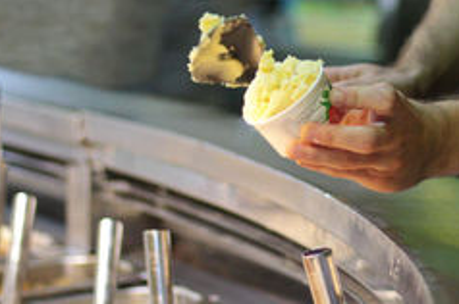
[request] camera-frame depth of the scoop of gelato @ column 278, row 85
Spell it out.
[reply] one hundred fifty-eight centimetres
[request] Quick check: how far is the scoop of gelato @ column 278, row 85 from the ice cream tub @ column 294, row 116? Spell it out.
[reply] four centimetres
